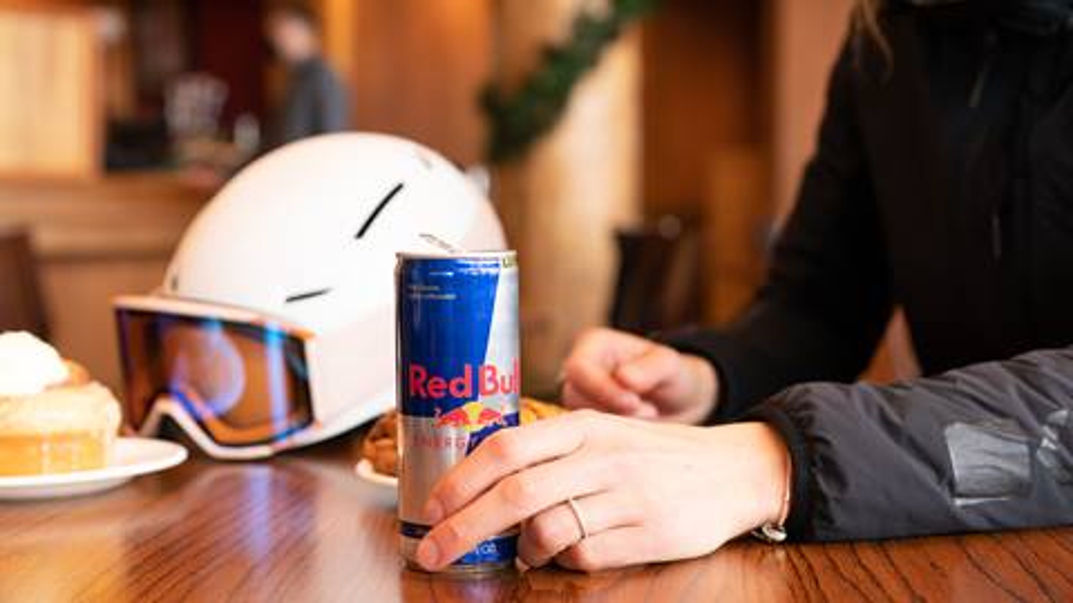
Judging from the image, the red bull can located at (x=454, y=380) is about 0.14 metres long.
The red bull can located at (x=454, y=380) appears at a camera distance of 1.05 metres.
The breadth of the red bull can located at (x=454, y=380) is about 0.05 metres.
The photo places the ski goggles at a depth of 1.38 metres.
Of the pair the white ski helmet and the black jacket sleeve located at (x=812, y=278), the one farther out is the black jacket sleeve.
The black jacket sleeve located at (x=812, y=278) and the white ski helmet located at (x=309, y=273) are 0.39 metres apart.
